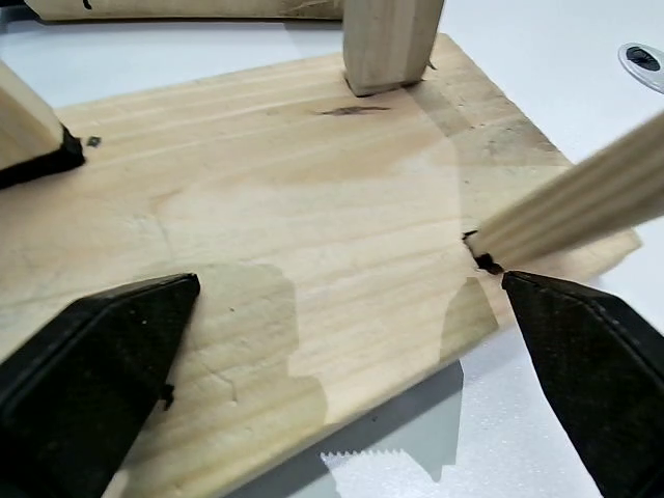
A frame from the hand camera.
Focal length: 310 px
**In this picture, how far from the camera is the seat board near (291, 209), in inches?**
4.3 inches

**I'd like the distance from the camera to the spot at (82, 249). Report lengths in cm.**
9.6 centimetres

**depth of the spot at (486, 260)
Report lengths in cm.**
11.3 centimetres

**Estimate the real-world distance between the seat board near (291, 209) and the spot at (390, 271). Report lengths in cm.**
4.0 centimetres

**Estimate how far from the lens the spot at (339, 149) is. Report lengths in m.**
0.123 metres

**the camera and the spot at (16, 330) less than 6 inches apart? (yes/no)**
yes

